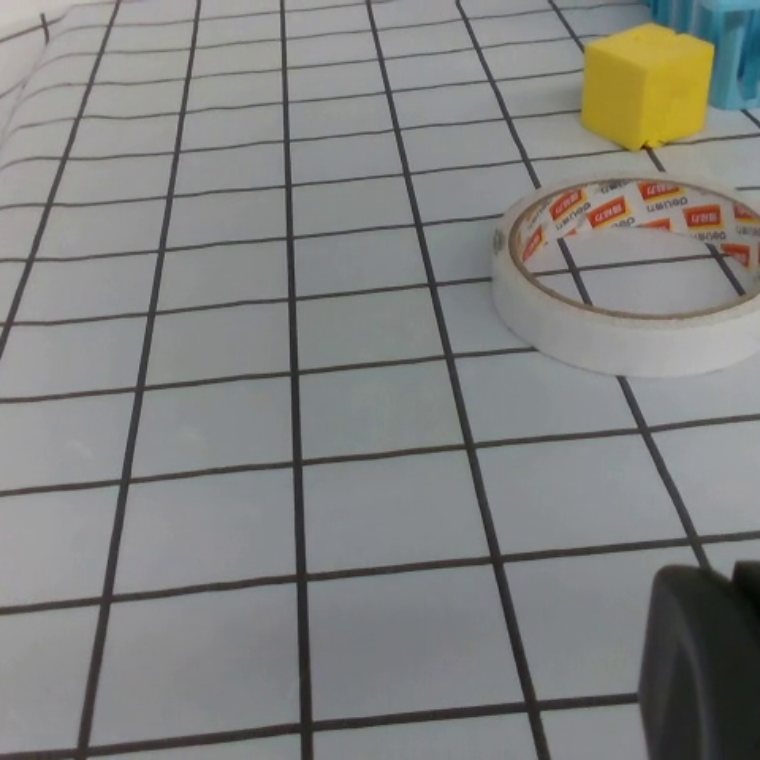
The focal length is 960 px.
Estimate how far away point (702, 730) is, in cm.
8.0
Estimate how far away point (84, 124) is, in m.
0.503
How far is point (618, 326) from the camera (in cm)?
30.6
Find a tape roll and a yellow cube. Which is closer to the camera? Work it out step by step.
Tape roll: at (645, 269), depth ≈ 36.4 cm
Yellow cube: at (648, 83), depth ≈ 41.7 cm
Comparison: 36.4 < 41.7
Answer: tape roll
